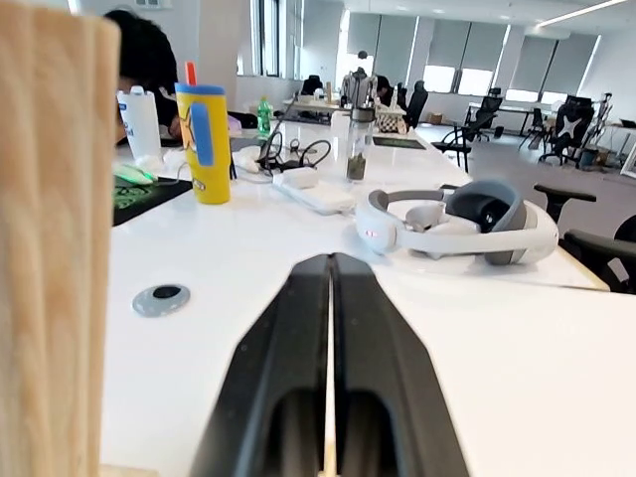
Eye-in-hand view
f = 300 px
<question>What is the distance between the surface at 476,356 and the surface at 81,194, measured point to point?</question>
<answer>33.3 cm</answer>
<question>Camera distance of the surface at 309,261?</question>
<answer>8.9 cm</answer>
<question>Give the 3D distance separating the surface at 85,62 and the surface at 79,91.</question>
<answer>0.6 cm</answer>
